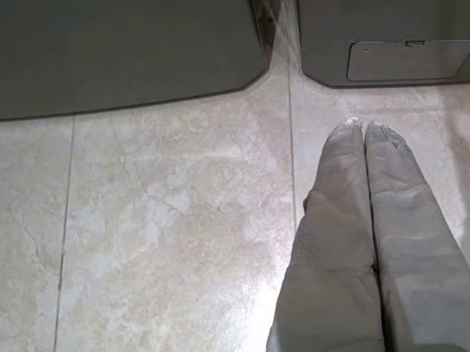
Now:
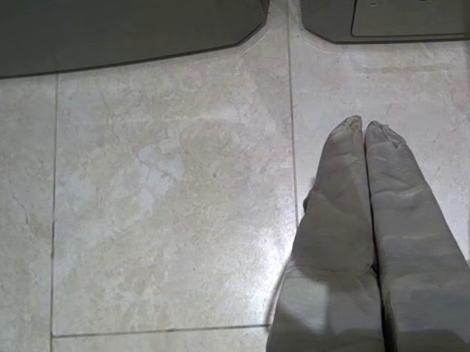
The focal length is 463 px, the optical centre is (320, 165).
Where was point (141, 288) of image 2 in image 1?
[144, 319]
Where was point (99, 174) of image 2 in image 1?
[109, 208]
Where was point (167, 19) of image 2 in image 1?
[180, 63]
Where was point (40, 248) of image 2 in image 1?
[48, 279]
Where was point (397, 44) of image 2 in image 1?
[389, 88]
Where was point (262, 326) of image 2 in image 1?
out of view
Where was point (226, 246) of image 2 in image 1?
[229, 276]
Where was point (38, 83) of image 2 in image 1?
[56, 124]
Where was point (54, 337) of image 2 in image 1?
out of view
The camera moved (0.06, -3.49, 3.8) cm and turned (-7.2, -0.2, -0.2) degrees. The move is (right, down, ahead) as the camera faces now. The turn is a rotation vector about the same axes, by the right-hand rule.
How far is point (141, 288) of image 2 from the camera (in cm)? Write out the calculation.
In image 1: (144, 319)
Lens distortion: small
Corrected for the turn = (144, 319) rotated by (7.2, 0.2, 0.2) degrees = (151, 256)
Parallax in y = 256 − 288 = -32 px
Pixels from centre = 256 − 165 = 91 px
Depth = (focal length × move down − pixels from centre × move ahead) / parallax = (463 × (-3.49) − 91 × 3.8) / (-32) = (-1615.87 − 345.8) / (-32) = -1961.67 / (-32) = 61.3 cm
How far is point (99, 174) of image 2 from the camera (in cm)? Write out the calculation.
In image 1: (109, 208)
Lens distortion: small
Corrected for the turn = (109, 208) rotated by (7.2, 0.2, 0.2) degrees = (112, 149)
Parallax in y = 149 − 174 = -25 px
Pixels from centre = 149 − 165 = -16 px
Depth = (focal length × move down − pixels from centre × move ahead) / parallax = (463 × (-3.49) − (-16) × 3.8) / (-25) = (-1615.87 − (-60.8)) / (-25) = -1555.07 / (-25) = 62.2 cm
